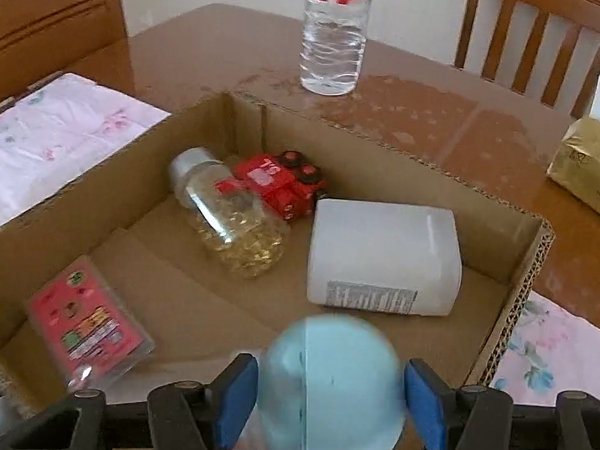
When the large jar near (x=236, y=226) is moved to the cardboard box near (x=121, y=215), does it go right or left in the photo? left
Considering the gripper fingers open to 3 cm, is the large jar near (x=236, y=226) too wide to fit between them? Write 1 for yes and 0 for no. 1
